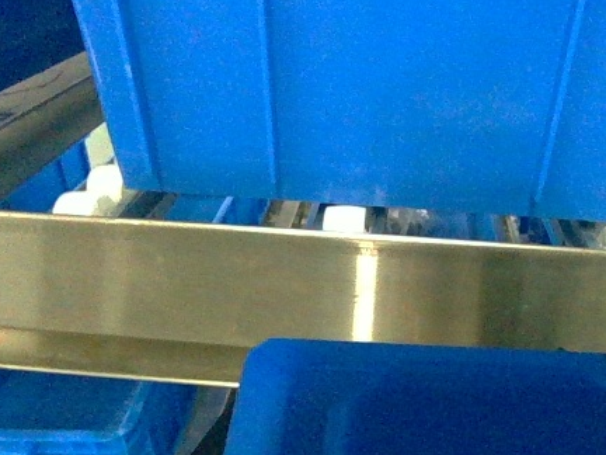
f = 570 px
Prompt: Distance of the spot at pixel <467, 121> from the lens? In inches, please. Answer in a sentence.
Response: The depth of the spot at pixel <467, 121> is 10.9 inches.

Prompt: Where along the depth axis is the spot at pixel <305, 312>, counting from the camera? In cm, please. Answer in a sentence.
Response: The camera sees the spot at pixel <305, 312> at a depth of 25.3 centimetres.

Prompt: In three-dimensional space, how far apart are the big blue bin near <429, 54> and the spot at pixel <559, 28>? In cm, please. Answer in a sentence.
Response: Measured point to point, the big blue bin near <429, 54> and the spot at pixel <559, 28> are 5.9 centimetres apart.

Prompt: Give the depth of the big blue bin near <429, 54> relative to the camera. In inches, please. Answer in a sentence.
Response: The big blue bin near <429, 54> lies at roughly 10.4 inches from the camera.

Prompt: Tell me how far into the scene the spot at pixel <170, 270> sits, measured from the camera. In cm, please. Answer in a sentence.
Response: The camera is separated from the spot at pixel <170, 270> by 25.6 centimetres.

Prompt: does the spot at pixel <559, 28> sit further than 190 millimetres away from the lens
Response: Yes

